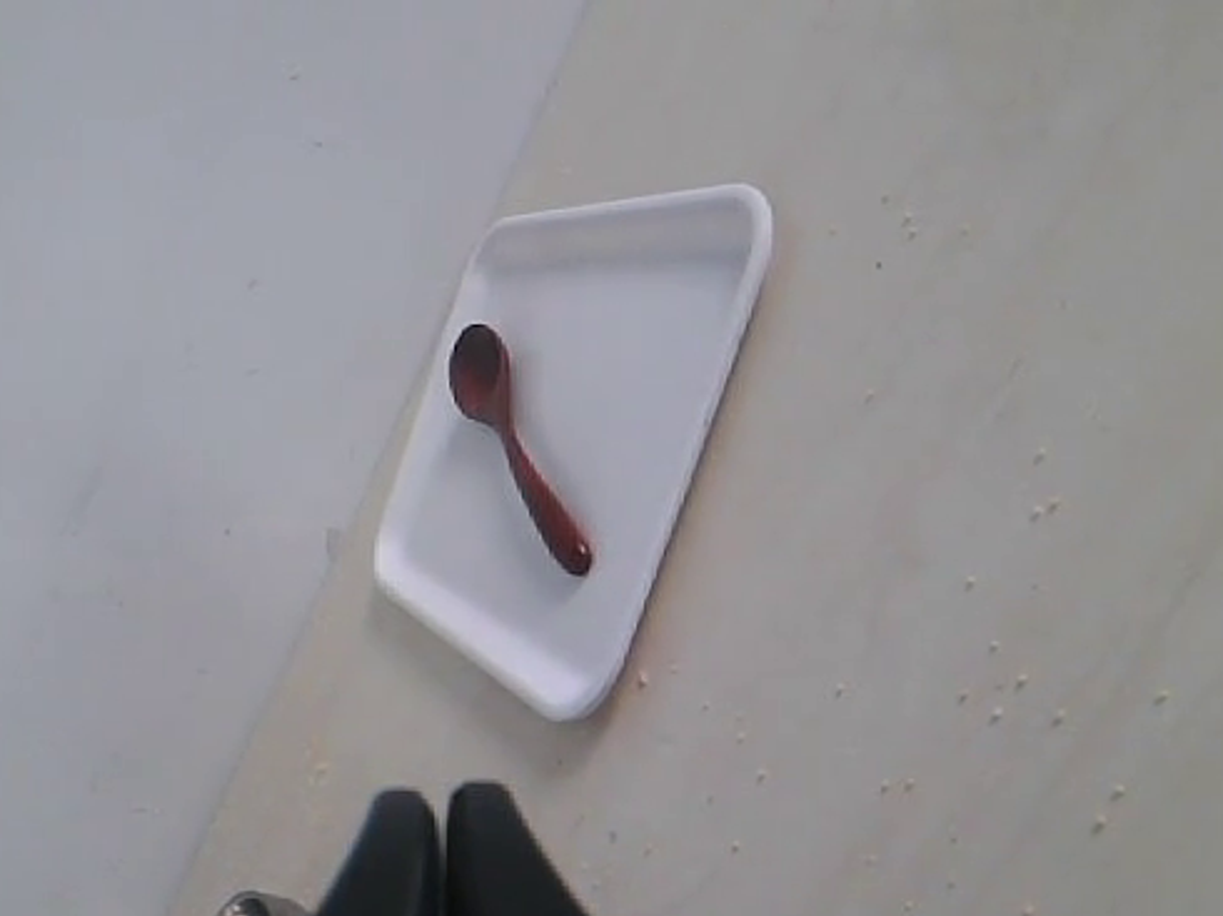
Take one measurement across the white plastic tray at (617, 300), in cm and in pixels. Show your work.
Actual span ~ 20.0 cm
Edges: (476, 660), (641, 197)
Apparent span = sqrt((641 - 476)**2 + (660 - 197)**2) = 492 px
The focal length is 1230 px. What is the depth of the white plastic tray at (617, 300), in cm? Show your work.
Distance = focal length * actual span / apparent span = 1230 * 20.0 / 492 = 50.0 cm
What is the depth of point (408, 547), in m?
0.627
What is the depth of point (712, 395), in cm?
41.3
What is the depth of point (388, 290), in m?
0.666
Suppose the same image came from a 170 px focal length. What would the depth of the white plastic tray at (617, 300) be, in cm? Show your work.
Distance = focal length * actual span / apparent span = 170 * 20.0 / 492 = 6.9 cm
